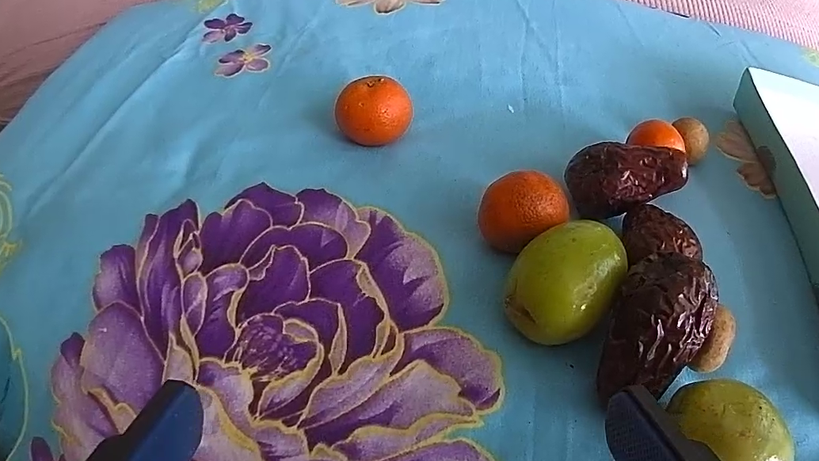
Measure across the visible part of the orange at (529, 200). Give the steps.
Real size ~ 3.7 cm
Endpoints: (481, 233), (557, 183)
Size in the image = sqrt((557 - 481)**2 + (233 - 183)**2) = 91 px
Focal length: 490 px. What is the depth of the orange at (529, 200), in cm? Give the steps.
Depth = focal length * real size / size in the image = 490 * 3.7 / 91 = 19.9 cm
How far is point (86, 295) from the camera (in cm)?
18.5
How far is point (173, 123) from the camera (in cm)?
26.5
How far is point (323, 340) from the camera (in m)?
0.173
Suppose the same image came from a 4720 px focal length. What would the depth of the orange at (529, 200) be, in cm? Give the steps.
Depth = focal length * real size / size in the image = 4720 * 3.7 / 91 = 191.9 cm
